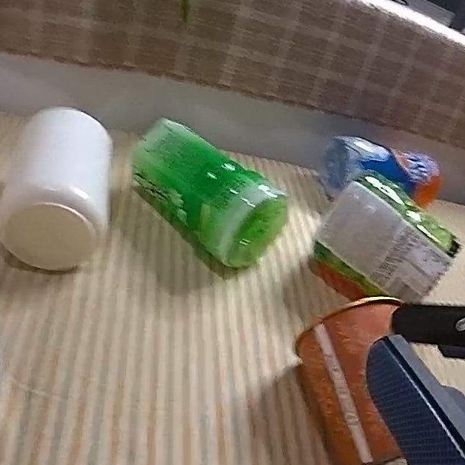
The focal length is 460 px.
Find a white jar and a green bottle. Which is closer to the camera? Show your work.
White jar: at (57, 198), depth ≈ 25.5 cm
Green bottle: at (212, 191), depth ≈ 30.6 cm
Depths: 25.5 < 30.6
Closer: white jar
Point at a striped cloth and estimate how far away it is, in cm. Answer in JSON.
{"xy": [101, 406], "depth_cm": 22.0}
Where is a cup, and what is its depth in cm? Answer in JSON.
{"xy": [346, 391], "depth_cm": 22.3}
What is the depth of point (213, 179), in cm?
31.0
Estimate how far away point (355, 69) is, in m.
0.432
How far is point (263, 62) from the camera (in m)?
0.426
